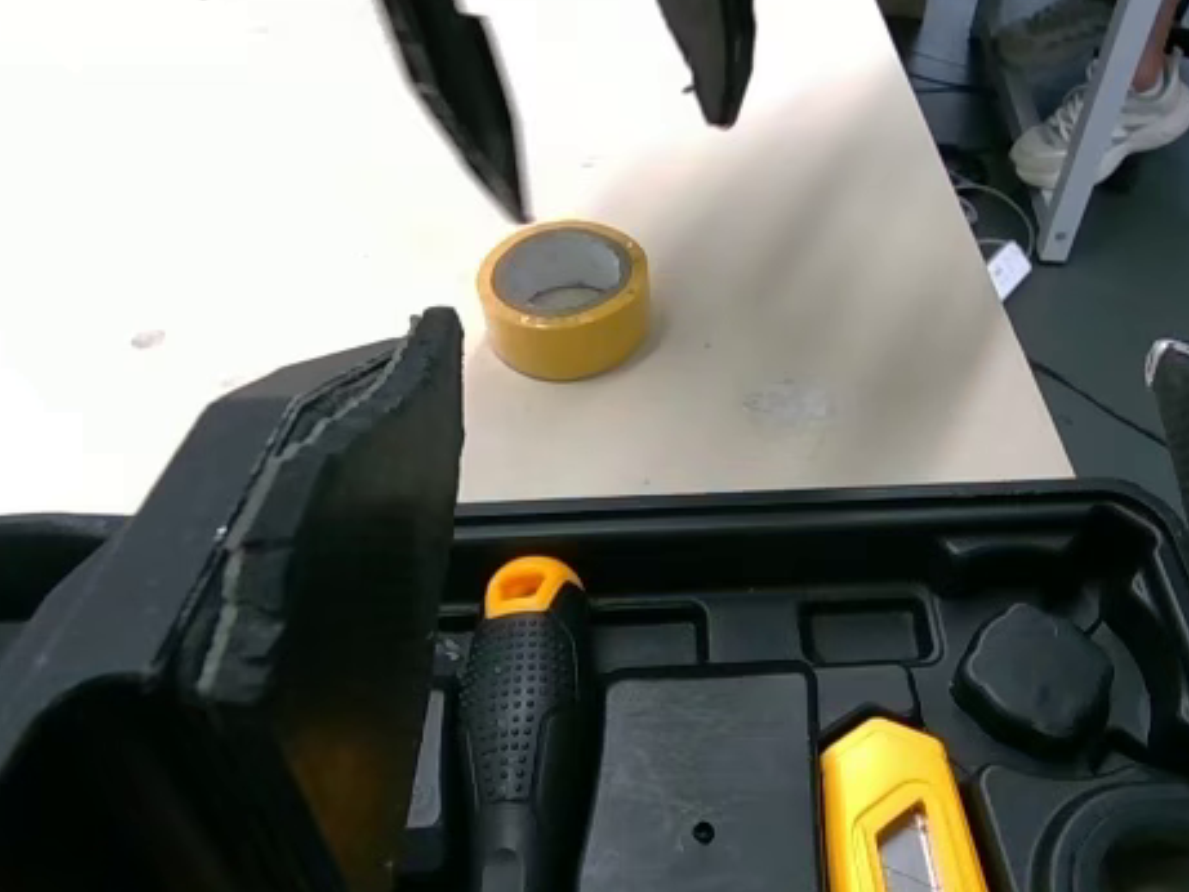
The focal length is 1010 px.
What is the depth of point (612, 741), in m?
0.20
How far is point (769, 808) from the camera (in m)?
0.19
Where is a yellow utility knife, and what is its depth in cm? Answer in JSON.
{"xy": [914, 831], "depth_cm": 19.3}
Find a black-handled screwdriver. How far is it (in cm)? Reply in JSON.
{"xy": [522, 710], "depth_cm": 19.7}
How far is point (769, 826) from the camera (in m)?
0.18
